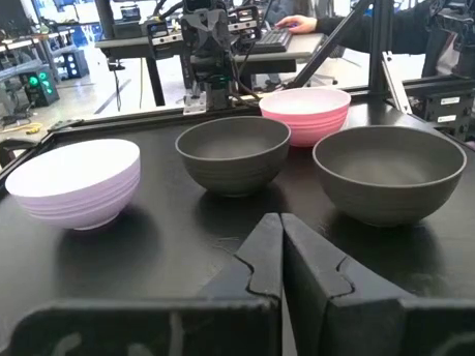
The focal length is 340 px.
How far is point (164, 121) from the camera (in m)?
0.735
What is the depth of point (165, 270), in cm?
33.8
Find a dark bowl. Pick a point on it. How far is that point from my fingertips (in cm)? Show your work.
Where the fingertips would meet: pixel (281, 231), depth ≈ 11.0 cm
Dark bowl: pixel (388, 166), depth ≈ 41.5 cm
Forward = object depth - fingertip depth = 41.5 - 11.0 = 30.5 cm
Right of the fingertips ≈ 16.2 cm
Down from the fingertips ≈ -2.8 cm
Distance = √(forward² + right² + down²) = √(30.5² + 16.2² + (-2.8)²) = 34.6 cm
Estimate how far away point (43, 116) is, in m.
3.699
